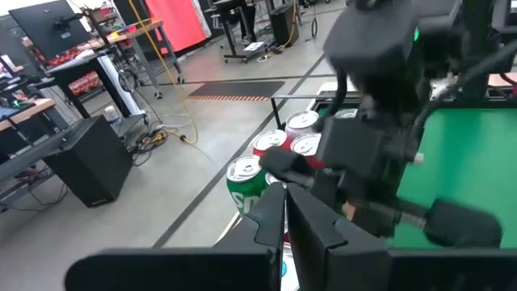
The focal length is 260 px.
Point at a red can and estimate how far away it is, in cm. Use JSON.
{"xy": [270, 138], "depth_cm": 40.5}
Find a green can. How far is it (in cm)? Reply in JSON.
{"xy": [246, 185], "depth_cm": 34.6}
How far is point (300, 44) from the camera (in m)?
4.087
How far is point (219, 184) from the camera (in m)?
1.938
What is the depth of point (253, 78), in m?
3.501
